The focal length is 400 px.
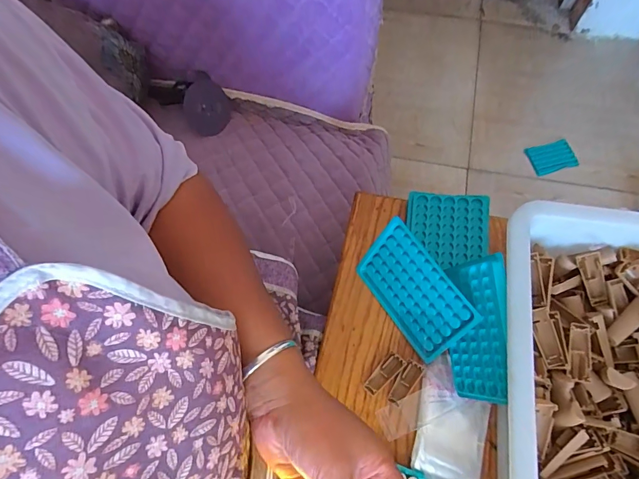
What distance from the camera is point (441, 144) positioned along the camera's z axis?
116.4 cm

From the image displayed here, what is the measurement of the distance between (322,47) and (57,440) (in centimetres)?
56.0

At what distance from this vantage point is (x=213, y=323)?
0.736ft

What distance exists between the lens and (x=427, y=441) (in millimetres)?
394

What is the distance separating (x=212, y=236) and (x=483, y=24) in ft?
4.381

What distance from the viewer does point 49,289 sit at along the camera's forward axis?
163mm

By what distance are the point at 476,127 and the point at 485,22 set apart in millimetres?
417

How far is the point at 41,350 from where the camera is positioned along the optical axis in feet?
0.530

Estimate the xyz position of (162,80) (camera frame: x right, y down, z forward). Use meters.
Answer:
(-0.265, -0.269, 0.700)

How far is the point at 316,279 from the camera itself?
1.933 feet

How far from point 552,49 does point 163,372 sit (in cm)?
148.8

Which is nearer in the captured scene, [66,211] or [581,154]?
[66,211]

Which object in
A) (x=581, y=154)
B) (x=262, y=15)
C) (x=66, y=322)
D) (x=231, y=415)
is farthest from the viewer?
(x=581, y=154)

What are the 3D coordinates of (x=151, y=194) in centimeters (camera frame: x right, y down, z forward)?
(-11.9, -3.2, 29.3)

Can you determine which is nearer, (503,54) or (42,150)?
(42,150)

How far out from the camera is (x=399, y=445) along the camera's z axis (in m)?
0.398

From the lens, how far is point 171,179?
0.328 metres

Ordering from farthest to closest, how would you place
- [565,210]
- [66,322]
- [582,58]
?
[582,58], [565,210], [66,322]

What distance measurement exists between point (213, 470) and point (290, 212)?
42.0cm

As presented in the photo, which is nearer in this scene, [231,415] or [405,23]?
[231,415]

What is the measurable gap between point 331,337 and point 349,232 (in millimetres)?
131

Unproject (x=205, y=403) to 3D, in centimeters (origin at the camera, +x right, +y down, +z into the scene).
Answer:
(-6.0, 8.7, 21.3)

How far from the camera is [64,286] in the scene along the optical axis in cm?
16.8
